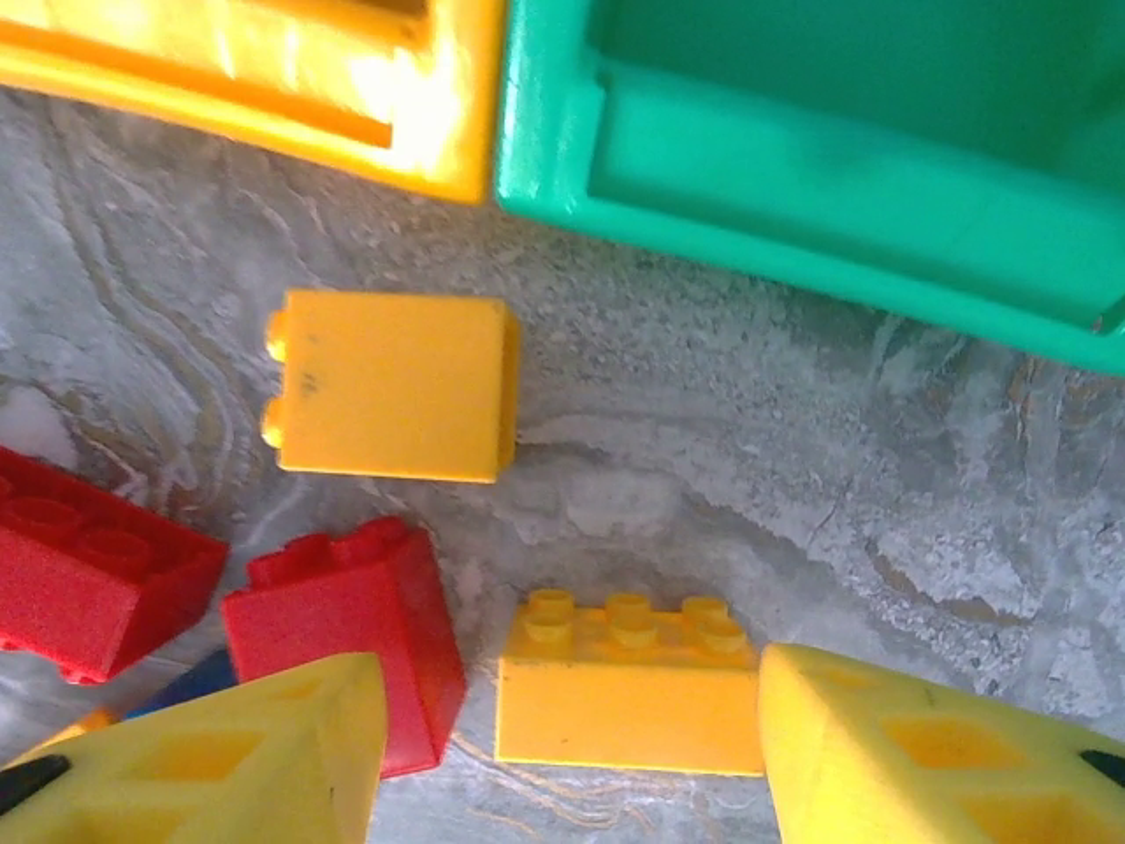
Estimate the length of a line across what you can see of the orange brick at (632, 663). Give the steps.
True size ≈ 3.5 cm
Edges: (626, 769), (637, 594)
Size in pixels = √((637 - 626)² + (769 - 594)²) = 175 px
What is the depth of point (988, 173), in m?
0.100
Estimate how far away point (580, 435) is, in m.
0.150
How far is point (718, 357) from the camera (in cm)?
14.9
